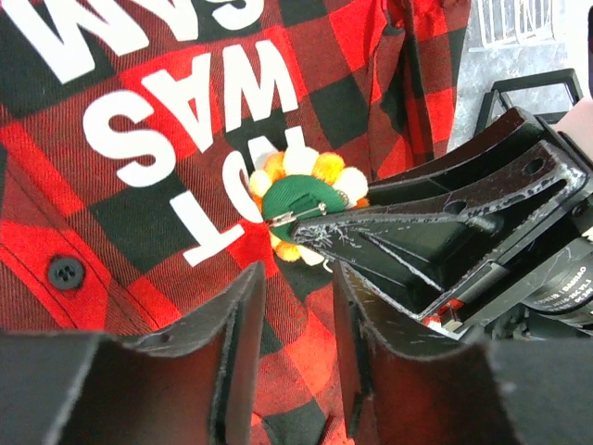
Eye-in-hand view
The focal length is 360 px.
Question: Can you tell me the distance from the gripper's fingers to the small fuzzy flower-like brooch (centimetres)?
Answer: 4.7

Question: sideways move needed to align with the garment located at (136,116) (centimetres)? Use signs: + is right.
Answer: -6.6

Question: The gripper tips — how far from the black button (centimetres)?
Answer: 9.0

